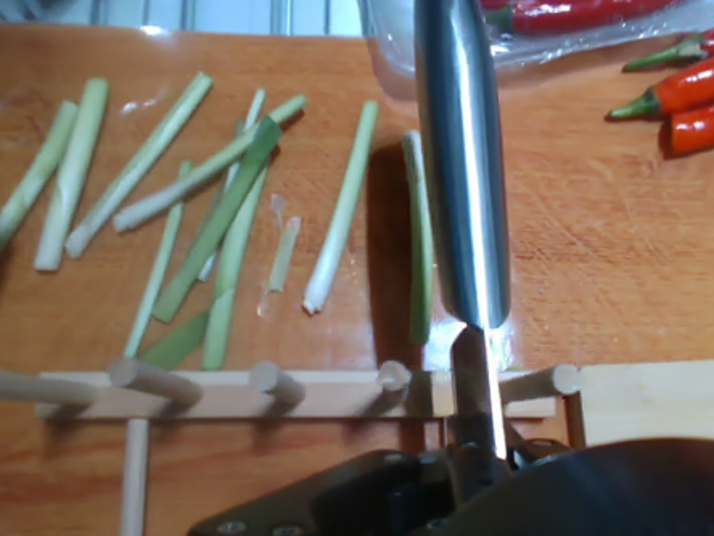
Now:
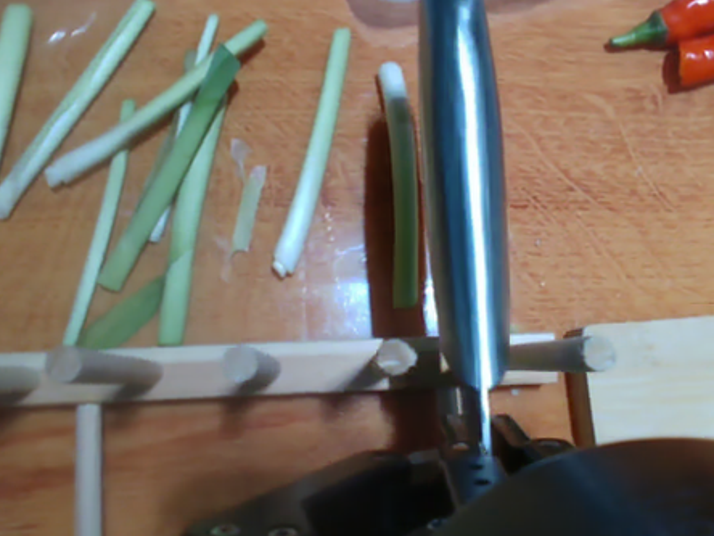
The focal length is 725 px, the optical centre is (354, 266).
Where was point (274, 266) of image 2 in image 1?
[304, 304]
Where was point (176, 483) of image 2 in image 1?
[210, 495]
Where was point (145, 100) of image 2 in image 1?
[200, 160]
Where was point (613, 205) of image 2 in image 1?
[611, 258]
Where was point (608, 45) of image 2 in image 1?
[608, 117]
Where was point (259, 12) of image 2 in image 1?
[300, 87]
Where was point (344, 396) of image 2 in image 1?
[362, 422]
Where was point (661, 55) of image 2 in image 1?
[657, 126]
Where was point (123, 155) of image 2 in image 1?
[179, 206]
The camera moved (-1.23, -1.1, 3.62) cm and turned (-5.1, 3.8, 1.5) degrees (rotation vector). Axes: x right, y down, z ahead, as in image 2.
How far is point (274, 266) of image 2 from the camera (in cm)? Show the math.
Same point in image 1: (304, 304)
Lens distortion: small
Without the rotation = (304, 304) rotated by (5.1, -3.8, -1.5) degrees = (256, 241)
Parallax in y = 241 - 266 = -25 px
Pixels from centre = 241 - 266 = -25 px
Depth = (focal length * move down - pixels from centre * move ahead) / parallax = (725 * (-1.1) - (-25) * 3.62) / (-25) = (-797.5 - (-90.5)) / (-25) = -707 / (-25) = 28.3 cm
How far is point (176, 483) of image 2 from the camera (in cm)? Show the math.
Same point in image 1: (210, 495)
Lens distortion: small
Without the rotation = (210, 495) rotated by (5.1, -3.8, -1.5) degrees = (169, 433)
Parallax in y = 433 - 483 = -50 px
Pixels from centre = 433 - 266 = 167 px
Depth = (focal length * move down - pixels from centre * move ahead) / parallax = (725 * (-1.1) - 167 * 3.62) / (-50) = (-797.5 - 604.54) / (-50) = -1402.04 / (-50) = 28.0 cm
